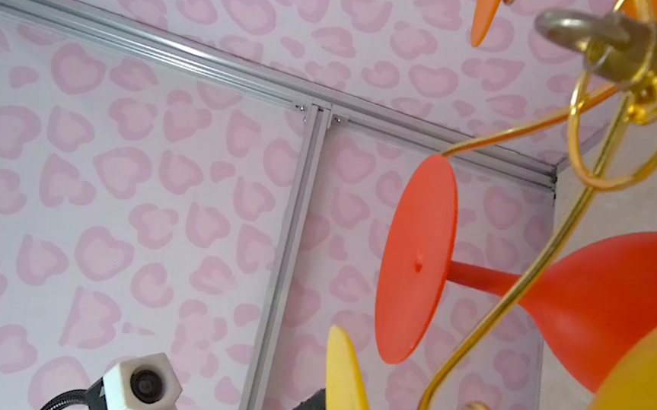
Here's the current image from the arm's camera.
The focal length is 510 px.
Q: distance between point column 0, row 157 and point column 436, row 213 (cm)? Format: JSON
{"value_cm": 75.1}
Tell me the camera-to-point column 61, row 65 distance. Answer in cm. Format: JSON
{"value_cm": 80.9}
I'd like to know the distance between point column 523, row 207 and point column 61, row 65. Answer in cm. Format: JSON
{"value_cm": 73.7}
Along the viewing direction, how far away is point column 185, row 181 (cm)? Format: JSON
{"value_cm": 78.2}
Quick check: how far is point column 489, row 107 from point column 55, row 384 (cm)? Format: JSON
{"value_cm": 69.5}
